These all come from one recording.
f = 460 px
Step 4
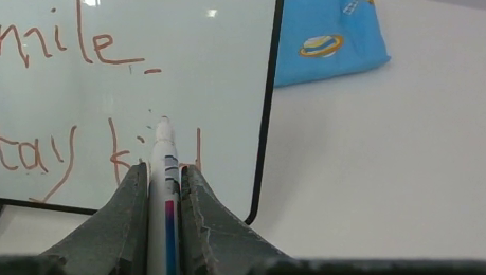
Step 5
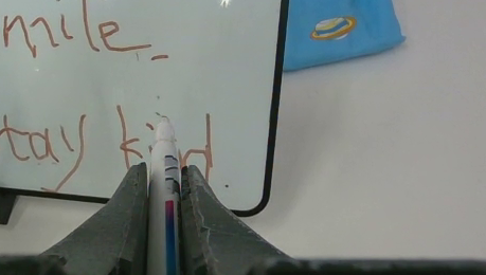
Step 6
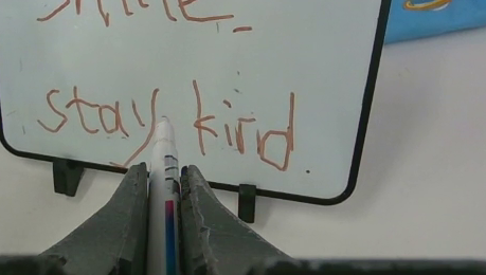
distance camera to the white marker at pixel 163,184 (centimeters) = 13.1
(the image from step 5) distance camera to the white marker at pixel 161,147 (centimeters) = 15.9
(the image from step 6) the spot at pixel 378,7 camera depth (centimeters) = 29.9
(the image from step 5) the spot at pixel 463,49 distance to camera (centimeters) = 57.3
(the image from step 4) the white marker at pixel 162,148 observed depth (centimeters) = 15.7
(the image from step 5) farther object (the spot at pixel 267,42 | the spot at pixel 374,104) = spot at pixel 374,104
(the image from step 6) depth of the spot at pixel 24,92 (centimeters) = 35.4
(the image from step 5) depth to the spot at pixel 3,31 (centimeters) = 32.8
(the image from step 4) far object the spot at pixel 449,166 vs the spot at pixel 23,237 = spot at pixel 449,166
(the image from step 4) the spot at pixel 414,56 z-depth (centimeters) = 59.7
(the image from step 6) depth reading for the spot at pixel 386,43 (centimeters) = 48.8
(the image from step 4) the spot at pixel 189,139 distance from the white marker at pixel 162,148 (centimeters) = 20.0
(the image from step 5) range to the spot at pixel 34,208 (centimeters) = 38.8
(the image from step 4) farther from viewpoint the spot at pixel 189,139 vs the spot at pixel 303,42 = spot at pixel 303,42
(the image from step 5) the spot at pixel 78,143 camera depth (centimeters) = 35.7
